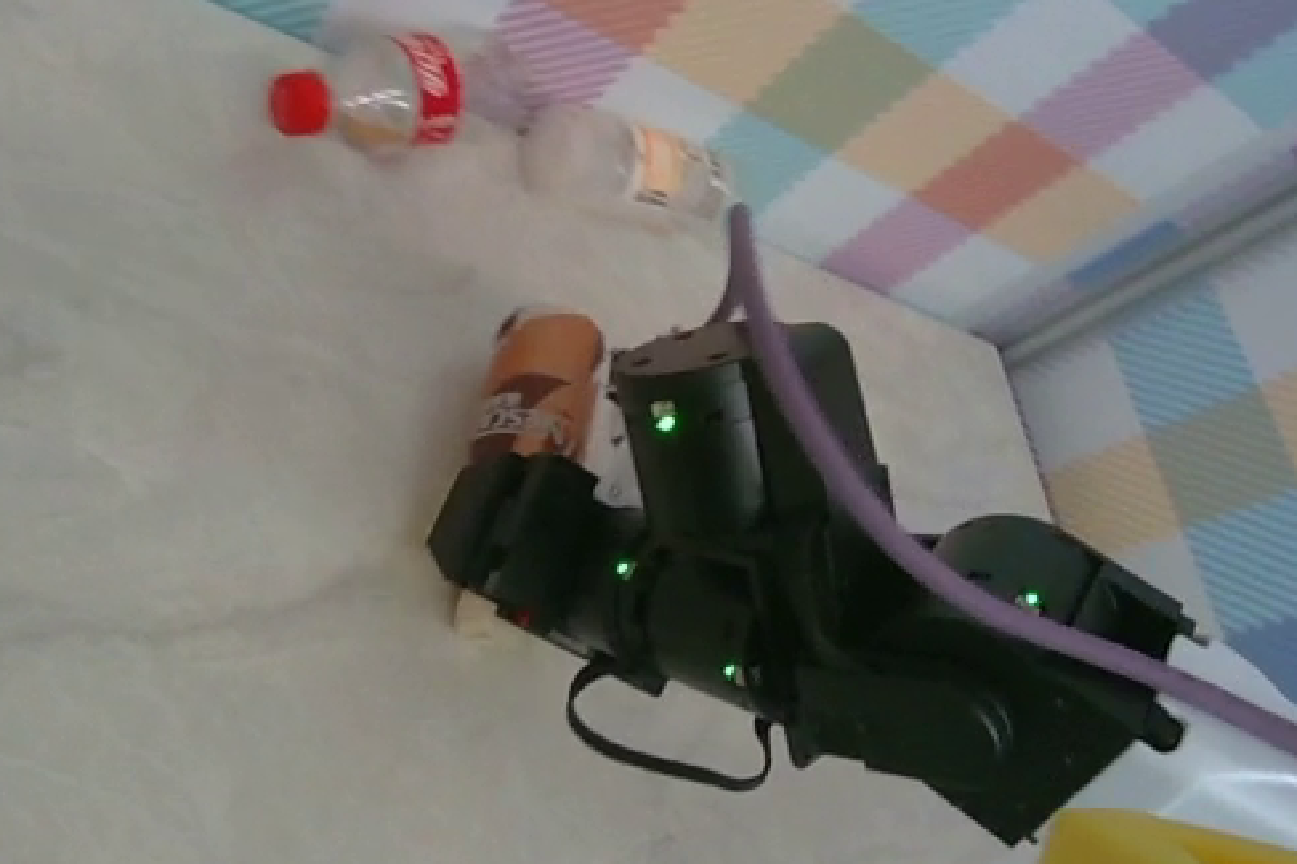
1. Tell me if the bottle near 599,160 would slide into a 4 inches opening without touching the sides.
yes
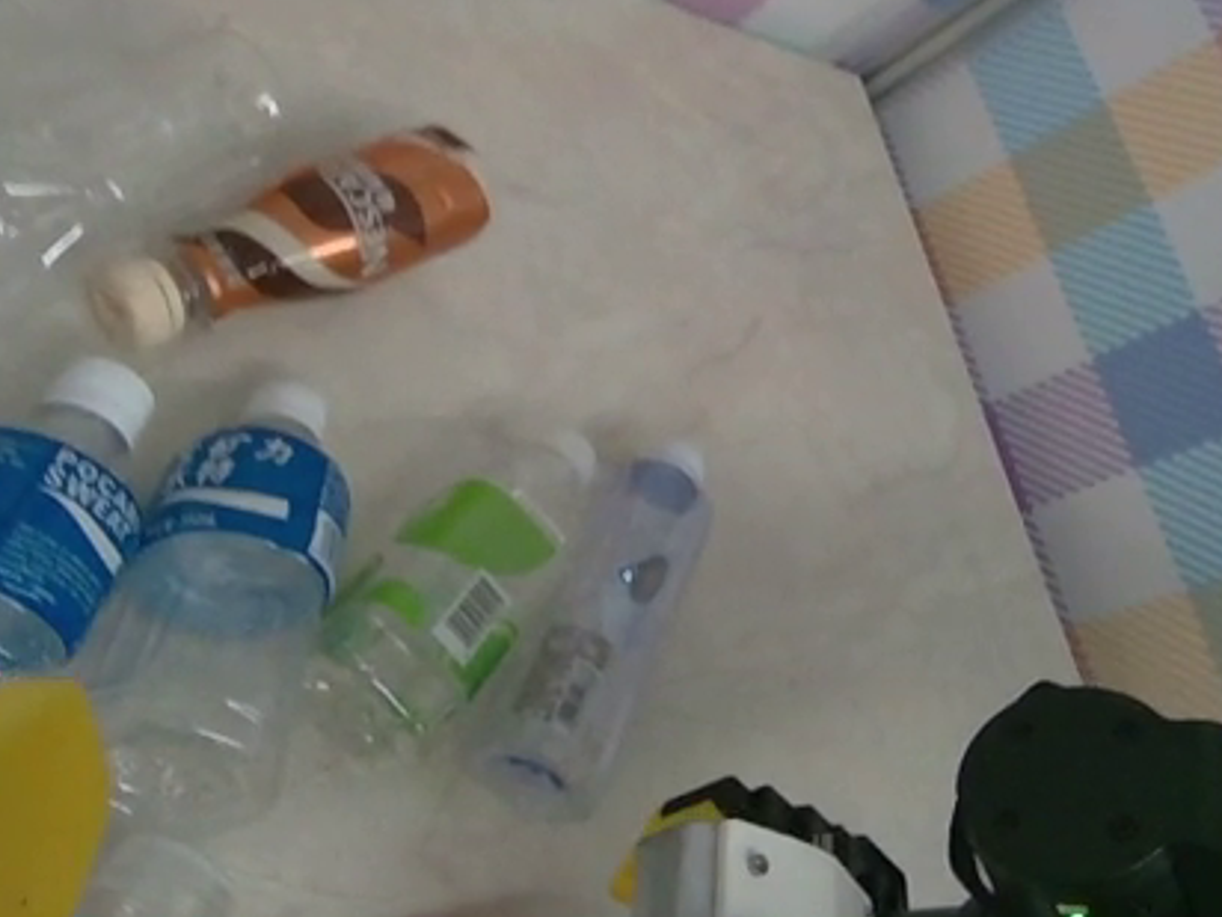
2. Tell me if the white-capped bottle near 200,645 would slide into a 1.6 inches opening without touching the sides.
no
